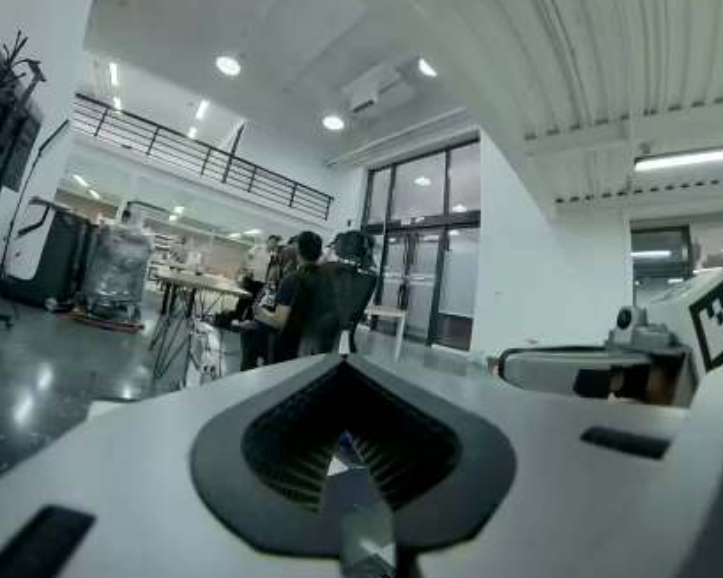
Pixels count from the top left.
(1) Distance of point x=471, y=292 from the lens?
Solution: 4.98 meters
(2) Distance of point x=405, y=198 from the lens?
Solution: 6.25 meters
(3) Distance of point x=391, y=99 from the lens?
Solution: 5.06 meters
(4) Distance of point x=515, y=220 from the lens?
Solution: 4.11 meters
(5) Distance of point x=481, y=186 from the lens?
Solution: 4.54 meters
(6) Distance of point x=151, y=34 from the lens?
Solution: 2.96 meters
(7) what depth is point x=181, y=78 at
Solution: 4.09 meters
(8) how far between point x=515, y=220 and point x=151, y=34
Solution: 8.16 meters
